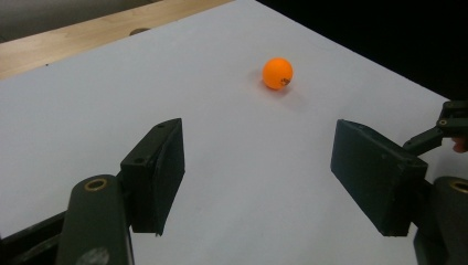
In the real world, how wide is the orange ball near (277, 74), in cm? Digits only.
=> 3.8
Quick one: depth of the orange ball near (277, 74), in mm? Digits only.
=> 303
